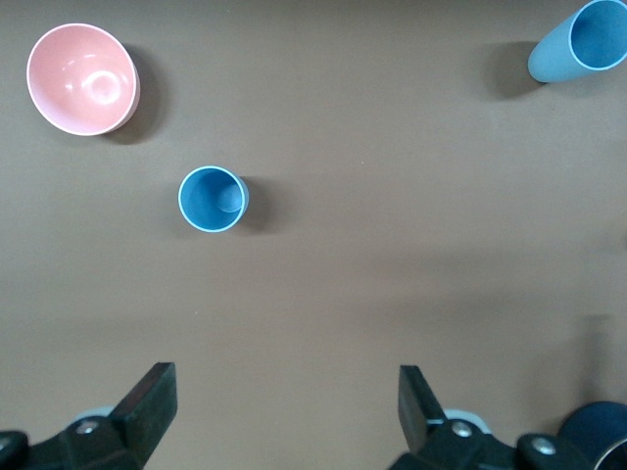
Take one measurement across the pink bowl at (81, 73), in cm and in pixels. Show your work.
Real size ≈ 13.3 cm
Opposite edges: (34, 103), (129, 56)
Size in the image = √((129 − 34)² + (103 − 56)²) = 106 px
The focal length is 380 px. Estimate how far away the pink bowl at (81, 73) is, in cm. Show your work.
Distance from the camera = focal length × real size / size in the image = 380 × 13.3 / 106 = 47.7 cm
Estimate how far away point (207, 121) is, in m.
0.538
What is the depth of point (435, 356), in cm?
59.9
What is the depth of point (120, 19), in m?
0.515
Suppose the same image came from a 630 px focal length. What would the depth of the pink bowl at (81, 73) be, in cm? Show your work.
Distance from the camera = focal length × real size / size in the image = 630 × 13.3 / 106 = 79.0 cm
